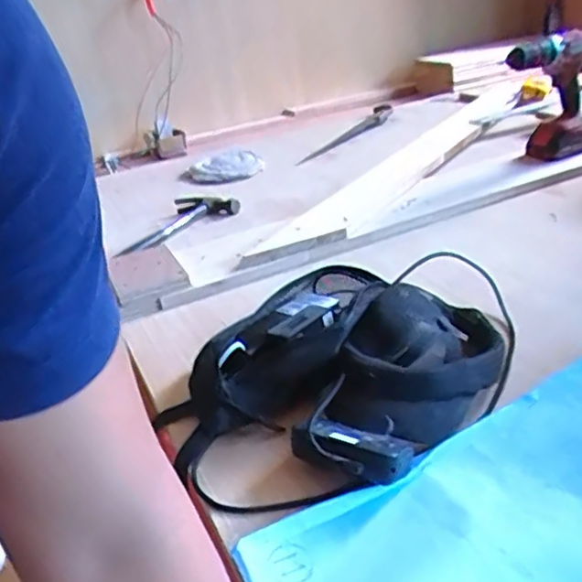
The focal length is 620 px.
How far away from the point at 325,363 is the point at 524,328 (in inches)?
11.84

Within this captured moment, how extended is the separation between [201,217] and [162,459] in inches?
34.95

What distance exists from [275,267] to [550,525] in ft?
1.81

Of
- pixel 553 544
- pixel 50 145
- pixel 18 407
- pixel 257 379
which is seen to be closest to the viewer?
pixel 50 145

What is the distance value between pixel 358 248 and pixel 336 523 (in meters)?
0.55

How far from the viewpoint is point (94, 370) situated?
0.29 metres

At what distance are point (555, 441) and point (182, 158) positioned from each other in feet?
6.06

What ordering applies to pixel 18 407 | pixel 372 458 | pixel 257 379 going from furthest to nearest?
pixel 257 379 → pixel 372 458 → pixel 18 407

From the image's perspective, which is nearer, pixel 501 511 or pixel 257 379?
pixel 501 511

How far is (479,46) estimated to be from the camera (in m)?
2.09

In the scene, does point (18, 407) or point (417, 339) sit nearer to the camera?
point (18, 407)

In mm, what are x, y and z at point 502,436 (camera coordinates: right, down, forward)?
(188, 130, 547)

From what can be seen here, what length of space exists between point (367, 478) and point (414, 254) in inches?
21.66

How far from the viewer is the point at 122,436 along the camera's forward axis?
0.31 meters

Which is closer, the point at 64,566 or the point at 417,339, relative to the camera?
the point at 64,566

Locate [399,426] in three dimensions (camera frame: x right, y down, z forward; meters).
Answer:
(0.098, 0.123, 0.559)

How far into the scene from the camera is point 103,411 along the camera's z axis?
0.31 m

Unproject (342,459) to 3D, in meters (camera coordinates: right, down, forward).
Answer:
(0.043, 0.140, 0.512)

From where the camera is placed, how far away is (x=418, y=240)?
3.317ft

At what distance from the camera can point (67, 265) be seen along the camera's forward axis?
10.62 inches

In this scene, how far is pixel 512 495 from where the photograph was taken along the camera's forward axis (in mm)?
497

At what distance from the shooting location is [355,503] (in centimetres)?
50.4

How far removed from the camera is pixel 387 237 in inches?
40.70
